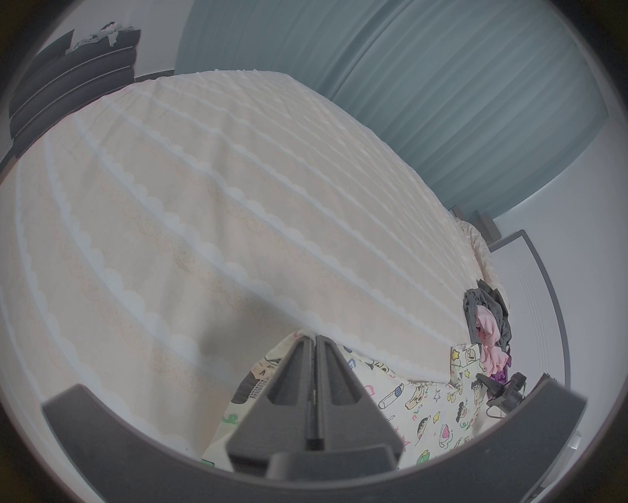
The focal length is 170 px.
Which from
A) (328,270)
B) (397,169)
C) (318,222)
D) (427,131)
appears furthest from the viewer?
(427,131)

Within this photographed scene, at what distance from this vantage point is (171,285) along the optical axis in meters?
0.113

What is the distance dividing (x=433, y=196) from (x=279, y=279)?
0.995 m

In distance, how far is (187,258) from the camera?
129 millimetres

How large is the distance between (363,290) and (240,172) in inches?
8.92

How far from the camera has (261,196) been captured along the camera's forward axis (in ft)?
0.664

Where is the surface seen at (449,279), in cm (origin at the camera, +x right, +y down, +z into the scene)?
(40.0, 8.2, 41.2)

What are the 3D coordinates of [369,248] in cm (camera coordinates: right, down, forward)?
(9.1, -0.4, 26.6)

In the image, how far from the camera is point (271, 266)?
6.68 inches

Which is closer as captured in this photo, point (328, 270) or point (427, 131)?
point (328, 270)

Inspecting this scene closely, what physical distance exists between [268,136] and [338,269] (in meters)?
0.271

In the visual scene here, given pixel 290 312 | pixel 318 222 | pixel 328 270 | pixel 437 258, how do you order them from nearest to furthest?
pixel 290 312 → pixel 328 270 → pixel 318 222 → pixel 437 258

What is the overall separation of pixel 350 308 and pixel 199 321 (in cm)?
15.9

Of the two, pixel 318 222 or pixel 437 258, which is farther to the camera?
pixel 437 258

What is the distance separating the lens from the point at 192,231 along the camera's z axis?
0.462ft

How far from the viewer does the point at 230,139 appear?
0.222 meters

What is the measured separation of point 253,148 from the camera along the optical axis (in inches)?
9.37

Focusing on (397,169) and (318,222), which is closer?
(318,222)

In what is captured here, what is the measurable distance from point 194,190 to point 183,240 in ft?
0.211

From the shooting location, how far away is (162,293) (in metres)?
0.106

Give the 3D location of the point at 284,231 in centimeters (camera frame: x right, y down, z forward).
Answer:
(-3.3, -2.4, 19.8)

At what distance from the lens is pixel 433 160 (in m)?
1.004

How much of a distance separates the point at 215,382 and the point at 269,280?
101 mm
